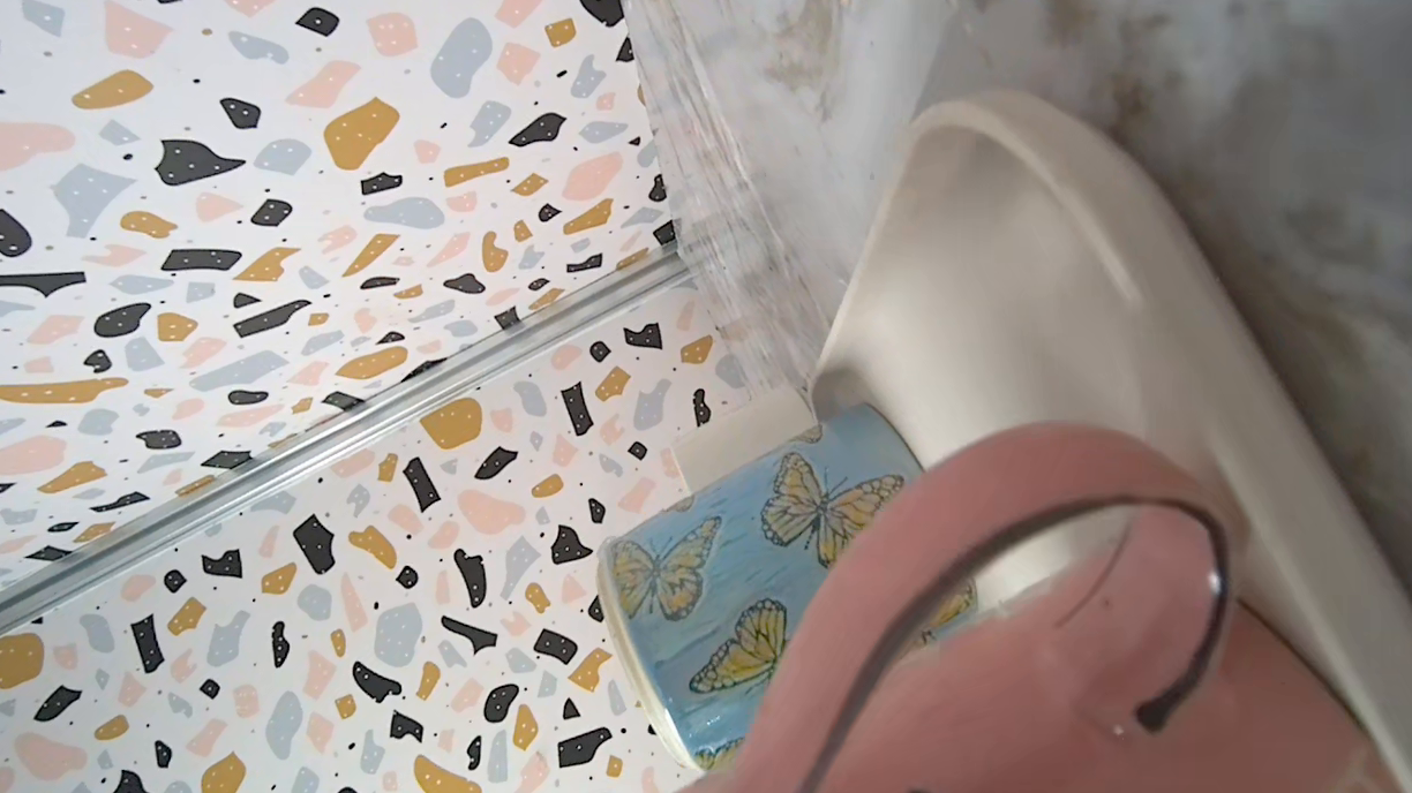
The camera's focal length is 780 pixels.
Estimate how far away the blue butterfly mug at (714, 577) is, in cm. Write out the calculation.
Real size ≈ 10.4 cm
Endpoints: (637, 694), (815, 427)
Size in pixels = √((815 - 637)² + (694 - 427)²) = 321 px
Depth = focal length × real size / size in pixels = 780 × 10.4 / 321 = 25.3 cm
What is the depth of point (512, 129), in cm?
56.7
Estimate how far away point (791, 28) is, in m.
0.20
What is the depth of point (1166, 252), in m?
0.09
